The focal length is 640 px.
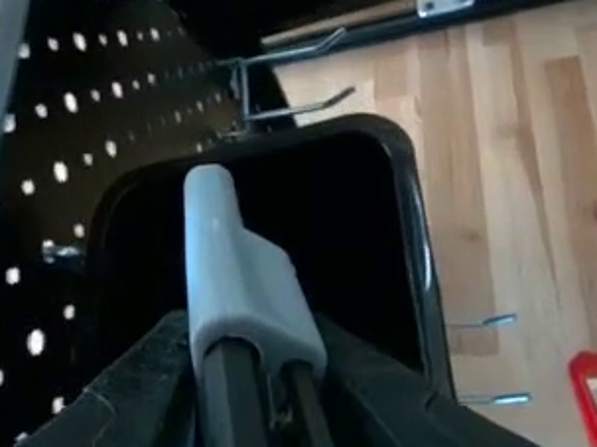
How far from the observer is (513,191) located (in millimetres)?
555

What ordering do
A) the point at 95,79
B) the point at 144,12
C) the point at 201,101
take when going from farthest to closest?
1. the point at 201,101
2. the point at 144,12
3. the point at 95,79

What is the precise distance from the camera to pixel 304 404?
0.080 meters

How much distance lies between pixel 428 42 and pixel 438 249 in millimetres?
223

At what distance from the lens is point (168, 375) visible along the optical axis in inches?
3.05

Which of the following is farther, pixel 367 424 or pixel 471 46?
pixel 471 46

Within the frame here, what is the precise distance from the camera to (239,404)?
0.076 metres

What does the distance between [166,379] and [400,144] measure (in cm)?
9.4

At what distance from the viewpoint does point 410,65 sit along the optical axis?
0.646m

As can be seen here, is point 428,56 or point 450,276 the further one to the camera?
point 428,56

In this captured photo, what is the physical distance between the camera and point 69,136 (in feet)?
0.591

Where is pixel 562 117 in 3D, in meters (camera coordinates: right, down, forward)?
(0.215, -0.088, 0.573)

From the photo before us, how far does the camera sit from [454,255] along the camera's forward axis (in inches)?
21.49

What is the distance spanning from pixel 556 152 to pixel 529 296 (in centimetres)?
12.7

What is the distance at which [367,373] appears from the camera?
0.083m

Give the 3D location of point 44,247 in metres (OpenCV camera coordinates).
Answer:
(-0.067, 0.006, 0.161)

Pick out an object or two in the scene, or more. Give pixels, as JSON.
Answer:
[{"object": "black bin", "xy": [385, 245]}]

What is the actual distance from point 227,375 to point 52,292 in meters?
0.099
